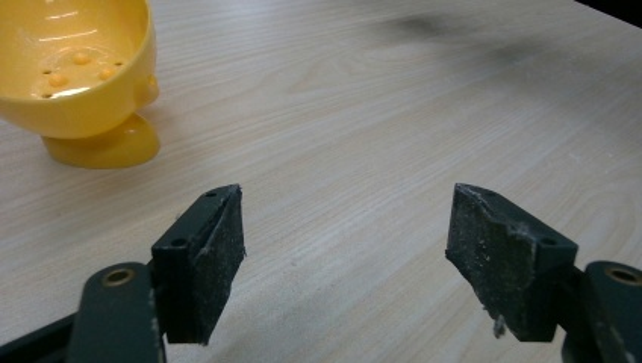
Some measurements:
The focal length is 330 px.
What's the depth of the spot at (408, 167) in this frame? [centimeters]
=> 19.5 cm
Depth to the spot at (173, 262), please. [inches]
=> 2.5 in
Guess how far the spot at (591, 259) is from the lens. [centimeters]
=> 17.1 cm
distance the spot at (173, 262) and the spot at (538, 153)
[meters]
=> 0.243 m
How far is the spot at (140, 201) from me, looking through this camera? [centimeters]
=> 15.1 cm
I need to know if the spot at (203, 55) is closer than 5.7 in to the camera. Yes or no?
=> No
